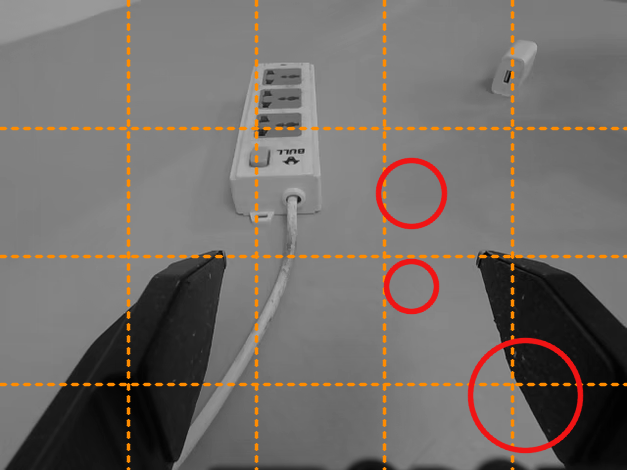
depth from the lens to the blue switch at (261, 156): 10 in
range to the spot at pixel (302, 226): 10 in
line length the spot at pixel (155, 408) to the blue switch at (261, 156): 8 in
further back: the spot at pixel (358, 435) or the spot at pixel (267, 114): the spot at pixel (267, 114)
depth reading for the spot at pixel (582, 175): 11 in
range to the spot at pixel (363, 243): 10 in
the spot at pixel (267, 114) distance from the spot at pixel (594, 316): 10 in
